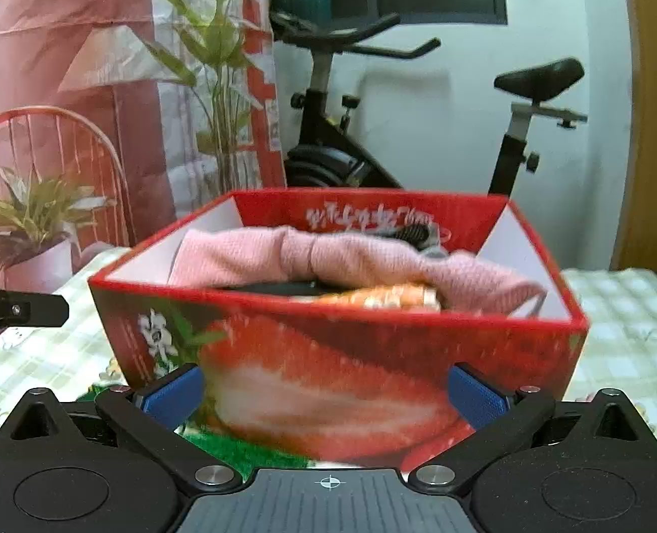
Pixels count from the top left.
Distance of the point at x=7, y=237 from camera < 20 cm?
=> no
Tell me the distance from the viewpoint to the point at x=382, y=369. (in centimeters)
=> 18.3 cm
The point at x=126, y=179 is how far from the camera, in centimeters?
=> 65.6 cm
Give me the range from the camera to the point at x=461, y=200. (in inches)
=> 13.9 in
